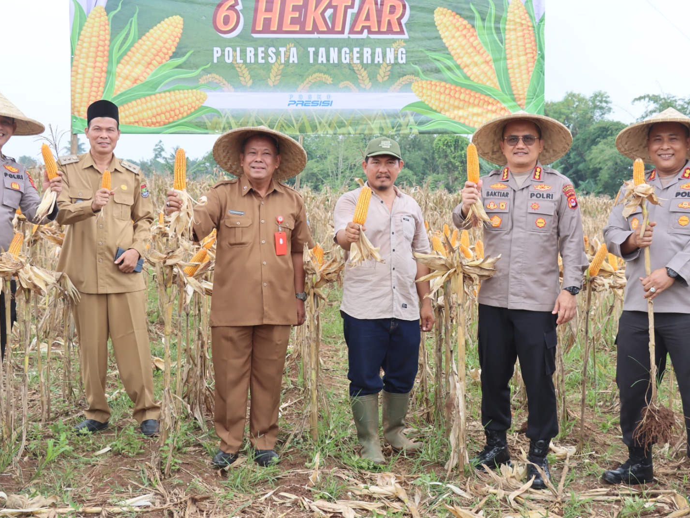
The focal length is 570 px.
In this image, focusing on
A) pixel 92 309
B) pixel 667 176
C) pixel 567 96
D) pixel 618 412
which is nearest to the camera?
pixel 667 176

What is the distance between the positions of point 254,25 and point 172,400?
7.66 meters

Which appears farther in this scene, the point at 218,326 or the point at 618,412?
the point at 618,412

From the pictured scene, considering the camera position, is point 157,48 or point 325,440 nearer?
point 325,440

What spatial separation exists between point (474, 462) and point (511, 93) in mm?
7666

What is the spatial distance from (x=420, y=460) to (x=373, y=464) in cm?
32

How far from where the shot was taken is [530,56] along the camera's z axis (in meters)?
9.70

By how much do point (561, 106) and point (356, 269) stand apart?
144 feet

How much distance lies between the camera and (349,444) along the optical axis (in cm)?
398

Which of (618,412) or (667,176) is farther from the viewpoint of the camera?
(618,412)

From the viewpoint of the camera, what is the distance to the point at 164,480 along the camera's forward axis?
11.2ft

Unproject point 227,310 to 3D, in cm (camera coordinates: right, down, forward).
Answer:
(-72, 32, 357)

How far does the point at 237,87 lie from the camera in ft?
31.9

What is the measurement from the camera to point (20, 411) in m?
4.65

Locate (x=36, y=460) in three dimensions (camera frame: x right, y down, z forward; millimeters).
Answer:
(-1942, 1271, 3653)

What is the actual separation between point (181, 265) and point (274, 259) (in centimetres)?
58

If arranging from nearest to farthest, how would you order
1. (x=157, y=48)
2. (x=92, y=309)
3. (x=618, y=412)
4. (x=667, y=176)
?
1. (x=667, y=176)
2. (x=92, y=309)
3. (x=618, y=412)
4. (x=157, y=48)

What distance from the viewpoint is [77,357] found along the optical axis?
5746mm

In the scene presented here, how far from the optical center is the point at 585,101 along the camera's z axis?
4172 centimetres

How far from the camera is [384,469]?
11.9 feet

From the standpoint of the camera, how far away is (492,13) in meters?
9.80

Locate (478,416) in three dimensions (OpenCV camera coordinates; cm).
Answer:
(109, 129, 467)

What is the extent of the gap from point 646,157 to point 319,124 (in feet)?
21.8
